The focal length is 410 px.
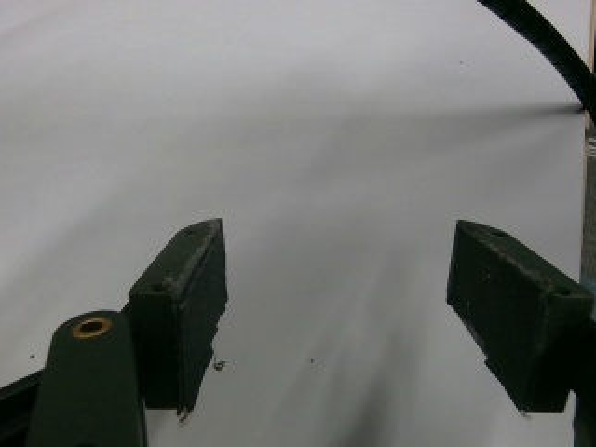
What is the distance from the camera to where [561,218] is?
0.18 m

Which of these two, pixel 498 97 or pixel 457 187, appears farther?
pixel 498 97

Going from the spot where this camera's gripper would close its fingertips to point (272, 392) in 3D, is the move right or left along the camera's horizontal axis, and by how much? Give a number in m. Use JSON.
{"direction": "left", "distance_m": 0.020}

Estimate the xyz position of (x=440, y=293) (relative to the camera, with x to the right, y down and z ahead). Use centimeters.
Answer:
(5.5, 2.7, 15.6)

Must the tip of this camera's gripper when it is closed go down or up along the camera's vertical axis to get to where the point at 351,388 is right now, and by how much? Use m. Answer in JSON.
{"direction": "down", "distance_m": 0.048}

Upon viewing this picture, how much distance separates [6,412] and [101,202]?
152 millimetres

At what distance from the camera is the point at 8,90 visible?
269 mm

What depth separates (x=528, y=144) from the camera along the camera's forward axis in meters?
0.21

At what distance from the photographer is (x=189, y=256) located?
0.08 metres

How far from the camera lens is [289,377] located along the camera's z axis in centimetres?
13.8

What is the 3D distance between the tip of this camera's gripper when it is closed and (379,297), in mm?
52

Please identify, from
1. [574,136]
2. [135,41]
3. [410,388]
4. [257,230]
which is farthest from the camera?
[135,41]

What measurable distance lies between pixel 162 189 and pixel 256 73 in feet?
0.37

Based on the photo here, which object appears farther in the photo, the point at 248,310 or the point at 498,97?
the point at 498,97

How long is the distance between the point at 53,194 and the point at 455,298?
0.634 feet

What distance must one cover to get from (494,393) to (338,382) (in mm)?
51

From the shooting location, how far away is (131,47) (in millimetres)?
301

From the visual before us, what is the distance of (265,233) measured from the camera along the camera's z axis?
0.18 meters

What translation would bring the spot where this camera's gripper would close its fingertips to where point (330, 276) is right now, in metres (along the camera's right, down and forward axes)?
(0.002, 0.014, 0.050)

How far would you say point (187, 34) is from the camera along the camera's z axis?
311 mm

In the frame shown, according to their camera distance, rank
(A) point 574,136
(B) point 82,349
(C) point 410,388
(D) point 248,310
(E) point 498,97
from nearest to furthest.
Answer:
(B) point 82,349, (C) point 410,388, (D) point 248,310, (A) point 574,136, (E) point 498,97

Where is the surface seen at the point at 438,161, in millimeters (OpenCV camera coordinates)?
(72, -32, 206)

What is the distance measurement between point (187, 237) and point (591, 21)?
0.36 meters

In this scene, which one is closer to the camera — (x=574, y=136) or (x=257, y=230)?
(x=257, y=230)

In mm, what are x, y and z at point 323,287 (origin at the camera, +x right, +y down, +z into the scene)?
(10, 26, 161)

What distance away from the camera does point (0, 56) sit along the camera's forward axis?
0.30 metres
